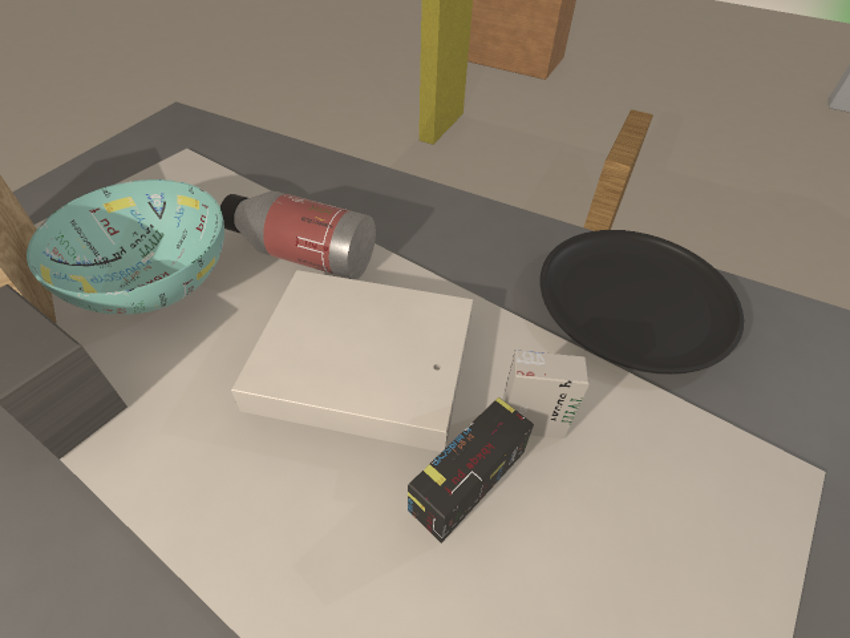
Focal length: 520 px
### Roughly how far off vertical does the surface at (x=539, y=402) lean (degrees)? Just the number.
0

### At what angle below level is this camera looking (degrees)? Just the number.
48

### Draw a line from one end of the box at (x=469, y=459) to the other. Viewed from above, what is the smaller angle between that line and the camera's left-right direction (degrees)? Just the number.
46

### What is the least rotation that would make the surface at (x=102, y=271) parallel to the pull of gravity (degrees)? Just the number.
51

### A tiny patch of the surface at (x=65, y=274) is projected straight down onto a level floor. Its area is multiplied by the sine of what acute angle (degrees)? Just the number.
36

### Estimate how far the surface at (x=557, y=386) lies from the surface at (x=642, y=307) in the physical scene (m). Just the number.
0.16

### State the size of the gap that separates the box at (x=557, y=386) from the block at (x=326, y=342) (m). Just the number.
0.03

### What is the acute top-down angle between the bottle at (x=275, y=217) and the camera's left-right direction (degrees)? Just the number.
21

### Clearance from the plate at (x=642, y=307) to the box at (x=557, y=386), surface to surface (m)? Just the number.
0.05

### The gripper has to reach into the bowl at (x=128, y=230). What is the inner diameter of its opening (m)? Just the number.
0.12

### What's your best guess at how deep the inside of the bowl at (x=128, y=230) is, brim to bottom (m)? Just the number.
0.05

